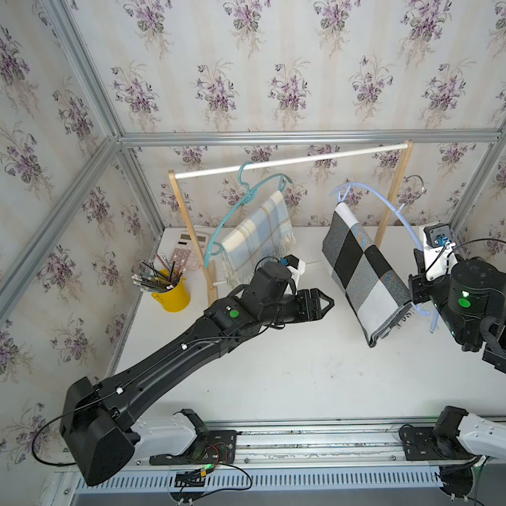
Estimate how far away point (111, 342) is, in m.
0.956
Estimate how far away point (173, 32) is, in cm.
78.2
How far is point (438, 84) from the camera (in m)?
0.878
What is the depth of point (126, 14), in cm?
73.9
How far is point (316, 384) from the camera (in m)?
0.843
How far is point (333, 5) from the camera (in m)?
0.746
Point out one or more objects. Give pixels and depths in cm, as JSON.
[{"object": "teal plastic hanger", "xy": [218, 250], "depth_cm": 80.4}, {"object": "yellow pen cup", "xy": [177, 299], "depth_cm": 92.3}]
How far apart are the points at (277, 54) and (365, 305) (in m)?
0.696
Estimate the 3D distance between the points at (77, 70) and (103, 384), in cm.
81.0
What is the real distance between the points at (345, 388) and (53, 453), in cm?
72.3
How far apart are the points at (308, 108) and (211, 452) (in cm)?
96.8
